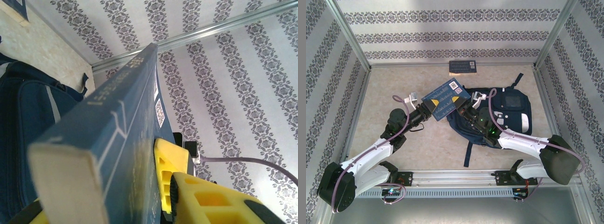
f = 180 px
[INFO] the bag near (24, 121) distance from viewpoint: 256 millimeters
[INFO] depth of point (174, 154): 163 millimeters
[INFO] point (172, 46) distance to camera: 845 millimeters
